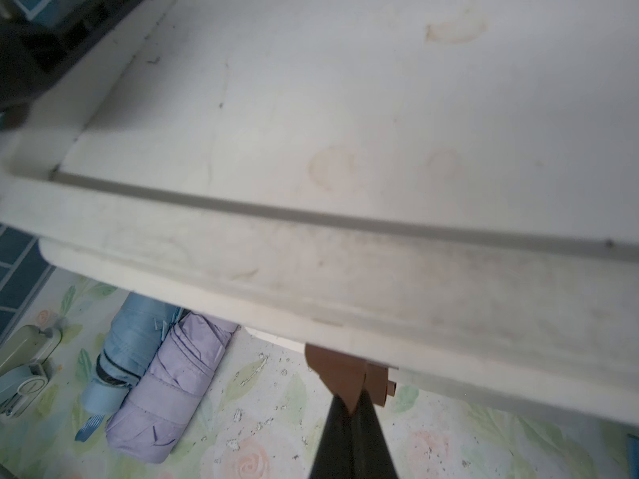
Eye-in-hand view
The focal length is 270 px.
depth at the spot at [487, 459]	8 inches
viewer distance to the spot at [180, 324]	12 inches
distance from camera to the spot at [67, 62]	4 inches
distance between the spot at [207, 236] and the spot at [180, 324]	12 inches
the spot at [167, 232] depth from viewpoint	3 inches
depth of the spot at [116, 307]	16 inches
sensor-to-spot at [268, 34] distance	4 inches
